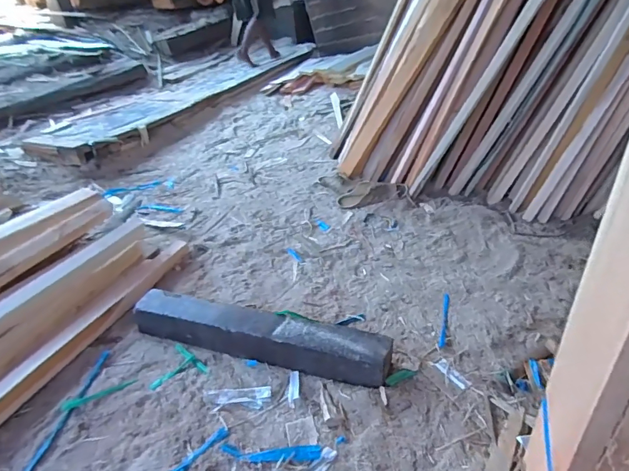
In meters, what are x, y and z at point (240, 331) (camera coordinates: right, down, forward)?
(-0.179, 0.233, 1.050)

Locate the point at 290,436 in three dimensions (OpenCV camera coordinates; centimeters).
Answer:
(-5.0, 41.3, 89.1)

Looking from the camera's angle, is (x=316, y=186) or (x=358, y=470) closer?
(x=358, y=470)

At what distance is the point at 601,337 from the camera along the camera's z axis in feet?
1.485

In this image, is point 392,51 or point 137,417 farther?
point 392,51

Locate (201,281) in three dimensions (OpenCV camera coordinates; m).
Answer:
(-0.359, 0.148, 1.385)

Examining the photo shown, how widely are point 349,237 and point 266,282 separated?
1.123 ft

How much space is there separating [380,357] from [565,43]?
1.119 metres

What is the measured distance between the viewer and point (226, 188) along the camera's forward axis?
2.022m

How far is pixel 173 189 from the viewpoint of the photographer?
2041 mm

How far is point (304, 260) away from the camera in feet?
4.783

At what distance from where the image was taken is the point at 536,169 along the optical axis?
1.493m

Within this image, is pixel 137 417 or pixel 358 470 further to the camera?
pixel 137 417

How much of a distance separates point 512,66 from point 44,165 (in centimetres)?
212.3

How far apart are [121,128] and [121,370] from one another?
166.8 centimetres

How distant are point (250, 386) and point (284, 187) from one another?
1.102 metres

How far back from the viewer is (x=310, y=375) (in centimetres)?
101.9

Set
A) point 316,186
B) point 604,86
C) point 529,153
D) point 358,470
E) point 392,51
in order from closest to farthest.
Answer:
point 358,470, point 604,86, point 529,153, point 392,51, point 316,186

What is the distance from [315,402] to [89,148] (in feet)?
5.885

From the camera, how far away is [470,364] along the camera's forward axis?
3.338 ft

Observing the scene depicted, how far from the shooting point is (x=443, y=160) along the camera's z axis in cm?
166.2

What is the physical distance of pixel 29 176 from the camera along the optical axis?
2058mm

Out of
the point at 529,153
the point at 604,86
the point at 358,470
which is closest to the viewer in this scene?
the point at 358,470
